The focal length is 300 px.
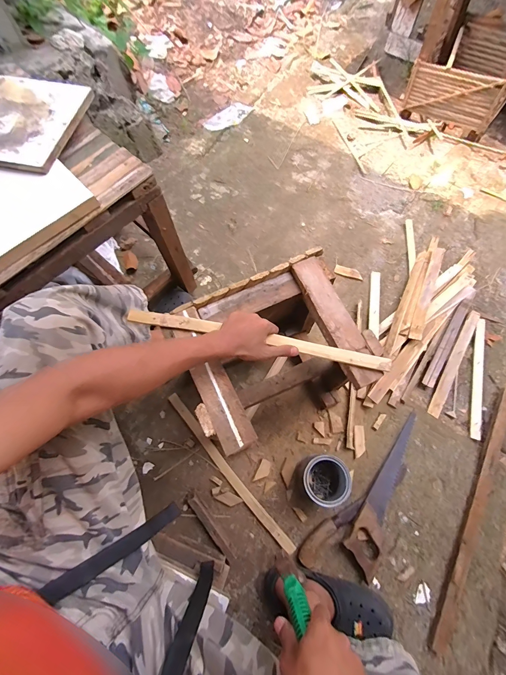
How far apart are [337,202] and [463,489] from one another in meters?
1.024

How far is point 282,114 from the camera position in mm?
1352

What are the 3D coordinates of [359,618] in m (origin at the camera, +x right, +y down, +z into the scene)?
(0.229, 0.604, 0.642)

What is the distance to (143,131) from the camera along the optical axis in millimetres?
1149

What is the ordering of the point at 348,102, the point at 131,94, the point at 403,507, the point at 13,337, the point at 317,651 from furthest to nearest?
the point at 348,102
the point at 131,94
the point at 403,507
the point at 13,337
the point at 317,651

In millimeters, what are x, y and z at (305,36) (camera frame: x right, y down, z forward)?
(279, -1587, 1571)

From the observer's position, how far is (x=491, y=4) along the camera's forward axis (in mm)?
1521

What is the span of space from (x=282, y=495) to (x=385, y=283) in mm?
744

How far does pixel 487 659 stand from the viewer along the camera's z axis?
68.5cm

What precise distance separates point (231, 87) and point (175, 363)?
1.588 m

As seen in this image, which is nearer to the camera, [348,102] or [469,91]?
[469,91]

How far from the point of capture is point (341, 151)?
4.123 feet

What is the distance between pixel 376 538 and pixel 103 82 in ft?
5.187

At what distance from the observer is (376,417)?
2.798 ft

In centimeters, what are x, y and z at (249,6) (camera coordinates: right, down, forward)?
(-2.0, -180.2, 162.2)

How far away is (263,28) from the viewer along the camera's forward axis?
156.7 cm

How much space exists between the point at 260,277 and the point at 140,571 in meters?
0.531

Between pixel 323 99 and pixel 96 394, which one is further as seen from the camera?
pixel 323 99

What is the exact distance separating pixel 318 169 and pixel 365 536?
1276 mm

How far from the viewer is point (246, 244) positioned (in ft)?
3.585

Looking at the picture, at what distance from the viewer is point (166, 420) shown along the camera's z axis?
84.4 cm

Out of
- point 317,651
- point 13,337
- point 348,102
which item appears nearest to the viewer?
point 317,651

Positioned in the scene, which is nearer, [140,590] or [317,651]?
[317,651]
